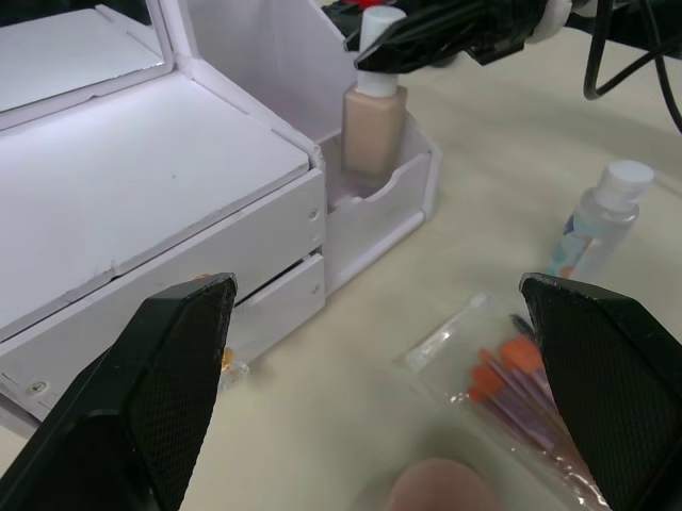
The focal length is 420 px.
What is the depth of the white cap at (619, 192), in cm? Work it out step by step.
Real size: about 2.8 cm
Edges: (611, 209), (635, 162)
Size in pixels = sqrt((635 - 611)^2 + (209 - 162)^2) = 53 px
Depth = focal length * real size / size in pixels = 420 * 2.8 / 53 = 22.2 cm
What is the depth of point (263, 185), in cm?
19.0
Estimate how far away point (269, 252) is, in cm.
21.3
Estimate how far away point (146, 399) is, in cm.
5.9
